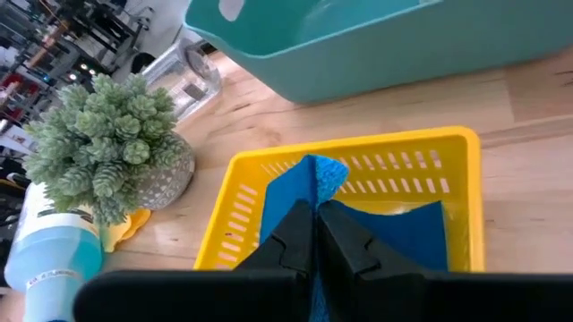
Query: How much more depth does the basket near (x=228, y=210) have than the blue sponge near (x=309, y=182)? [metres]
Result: 0.100
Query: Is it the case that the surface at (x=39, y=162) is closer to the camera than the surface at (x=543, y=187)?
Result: no
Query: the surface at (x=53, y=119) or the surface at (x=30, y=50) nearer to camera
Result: surface at (x=53, y=119)
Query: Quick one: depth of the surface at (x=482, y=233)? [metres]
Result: 0.106
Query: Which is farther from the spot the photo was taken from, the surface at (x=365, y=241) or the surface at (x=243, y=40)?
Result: surface at (x=243, y=40)
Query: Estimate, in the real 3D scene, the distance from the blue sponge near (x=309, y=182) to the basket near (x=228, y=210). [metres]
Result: 0.114
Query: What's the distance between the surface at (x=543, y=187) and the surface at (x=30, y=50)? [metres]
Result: 6.161
